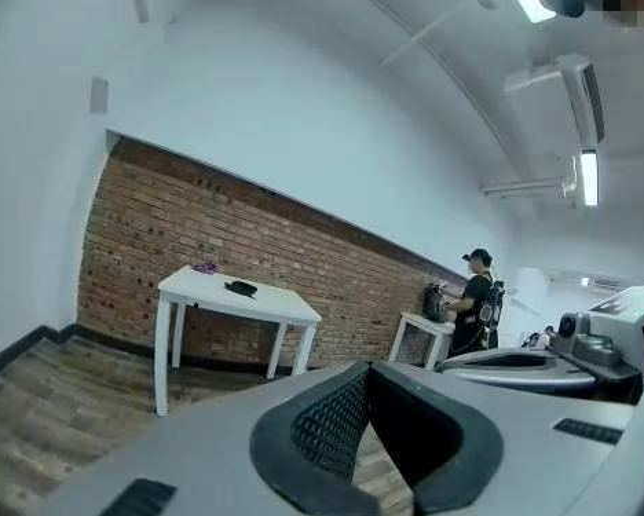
the white table at column 264, row 306 vs the surface at column 485, row 183, which is further away -> The surface at column 485, row 183
is the surface at column 474, row 141 behind the surface at column 284, row 255 depth-wise
(yes/no) -> Yes
which is nearer, the surface at column 317, row 269 or the surface at column 392, row 269 -> The surface at column 317, row 269
